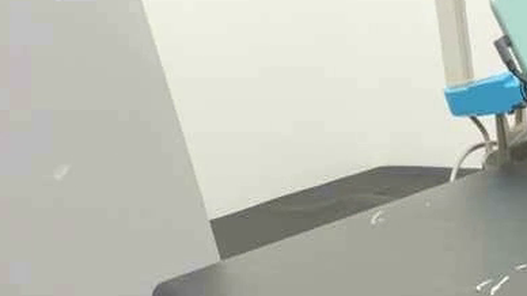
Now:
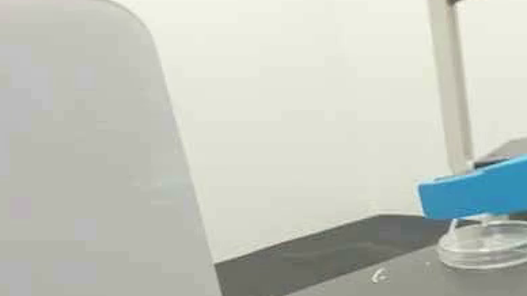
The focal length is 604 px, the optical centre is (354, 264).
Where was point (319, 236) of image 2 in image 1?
[319, 189]
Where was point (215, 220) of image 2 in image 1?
[212, 174]
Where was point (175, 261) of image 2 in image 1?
[166, 207]
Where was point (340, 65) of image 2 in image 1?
[336, 8]
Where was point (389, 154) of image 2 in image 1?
[388, 101]
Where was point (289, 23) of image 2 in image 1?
out of view
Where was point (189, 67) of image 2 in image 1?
[178, 12]
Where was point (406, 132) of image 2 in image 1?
[406, 78]
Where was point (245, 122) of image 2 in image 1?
[238, 71]
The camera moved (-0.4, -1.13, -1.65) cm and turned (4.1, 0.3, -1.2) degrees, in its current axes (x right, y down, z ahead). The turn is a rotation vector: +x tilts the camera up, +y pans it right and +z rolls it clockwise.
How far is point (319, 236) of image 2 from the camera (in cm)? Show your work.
In image 1: (319, 189)
Lens distortion: small
Corrected for the turn = (319, 189) rotated by (-4.1, -0.3, 1.2) degrees = (317, 232)
Shift in y = 232 - 236 = -4 px, too small to triangulate
Depth by eye ≈ 143.7 cm
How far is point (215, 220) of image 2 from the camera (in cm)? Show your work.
In image 1: (212, 174)
Lens distortion: small
Corrected for the turn = (212, 174) rotated by (-4.1, -0.3, 1.2) degrees = (211, 215)
Shift in y = 215 - 220 = -5 px, too small to triangulate
Depth by eye ≈ 133.2 cm
